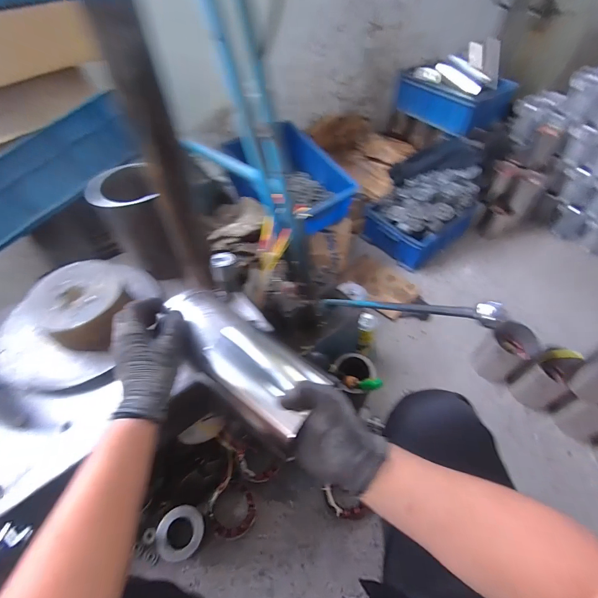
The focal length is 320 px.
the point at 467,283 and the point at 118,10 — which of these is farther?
the point at 467,283

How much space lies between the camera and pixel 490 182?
4.454 feet

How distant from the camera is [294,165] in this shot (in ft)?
3.862

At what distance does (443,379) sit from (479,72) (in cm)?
118.7

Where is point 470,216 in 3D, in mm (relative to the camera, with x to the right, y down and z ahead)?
(752, -362, 1416)

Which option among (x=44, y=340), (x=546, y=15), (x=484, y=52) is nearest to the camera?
(x=44, y=340)

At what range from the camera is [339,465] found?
345mm

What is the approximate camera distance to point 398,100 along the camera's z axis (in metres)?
1.470

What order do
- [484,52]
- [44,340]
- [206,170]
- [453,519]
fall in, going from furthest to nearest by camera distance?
[484,52] > [206,170] > [44,340] > [453,519]

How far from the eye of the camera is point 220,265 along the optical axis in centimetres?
60.3

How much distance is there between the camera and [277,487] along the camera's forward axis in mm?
803

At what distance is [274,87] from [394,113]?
2.075ft

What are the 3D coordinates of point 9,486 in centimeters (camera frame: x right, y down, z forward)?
(-40.1, 26.1, 44.9)

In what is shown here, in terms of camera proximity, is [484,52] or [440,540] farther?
[484,52]

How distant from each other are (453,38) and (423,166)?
1144 millimetres

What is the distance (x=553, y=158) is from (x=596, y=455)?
112.7 cm

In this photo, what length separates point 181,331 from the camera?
0.439 metres

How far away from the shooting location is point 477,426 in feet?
1.431

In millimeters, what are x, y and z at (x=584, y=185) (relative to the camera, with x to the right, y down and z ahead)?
(1117, -443, 1267)

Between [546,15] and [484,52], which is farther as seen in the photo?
[546,15]

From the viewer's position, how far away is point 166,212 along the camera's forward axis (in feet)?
1.730

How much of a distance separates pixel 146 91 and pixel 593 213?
1648 millimetres

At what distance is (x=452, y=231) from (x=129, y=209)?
1127 mm
